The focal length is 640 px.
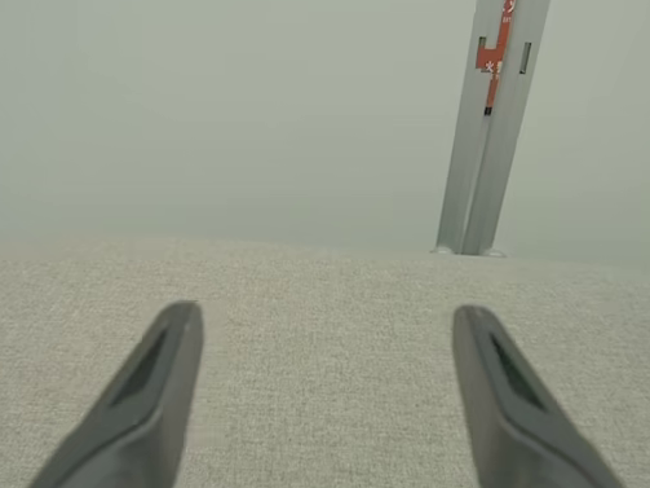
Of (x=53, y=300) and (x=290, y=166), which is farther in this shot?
(x=290, y=166)

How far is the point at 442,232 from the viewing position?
833 millimetres

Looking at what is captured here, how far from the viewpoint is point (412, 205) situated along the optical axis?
0.815 metres

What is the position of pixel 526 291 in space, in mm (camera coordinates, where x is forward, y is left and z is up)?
(449, -142, -34)

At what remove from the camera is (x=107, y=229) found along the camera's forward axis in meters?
0.809

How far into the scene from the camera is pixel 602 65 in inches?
29.63

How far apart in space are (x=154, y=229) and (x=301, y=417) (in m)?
0.561

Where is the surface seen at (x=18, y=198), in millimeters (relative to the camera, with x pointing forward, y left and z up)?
(788, 385, 57)

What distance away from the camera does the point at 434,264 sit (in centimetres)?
48.1

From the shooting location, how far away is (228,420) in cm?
29.6

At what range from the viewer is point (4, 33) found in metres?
0.710

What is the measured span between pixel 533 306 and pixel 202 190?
0.484 meters

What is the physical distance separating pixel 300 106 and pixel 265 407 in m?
0.514

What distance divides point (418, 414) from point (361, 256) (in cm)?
18.2

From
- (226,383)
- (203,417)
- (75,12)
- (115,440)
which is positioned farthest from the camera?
(75,12)

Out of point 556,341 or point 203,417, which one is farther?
point 556,341

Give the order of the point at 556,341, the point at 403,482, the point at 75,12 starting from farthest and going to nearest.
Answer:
the point at 75,12
the point at 556,341
the point at 403,482

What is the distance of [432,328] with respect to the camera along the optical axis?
1.257 ft

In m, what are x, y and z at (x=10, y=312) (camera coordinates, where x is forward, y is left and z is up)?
(0.378, 0.192, -0.042)

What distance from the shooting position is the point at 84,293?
400 millimetres

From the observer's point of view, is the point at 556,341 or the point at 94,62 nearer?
the point at 556,341

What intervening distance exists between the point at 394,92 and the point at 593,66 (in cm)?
23.0
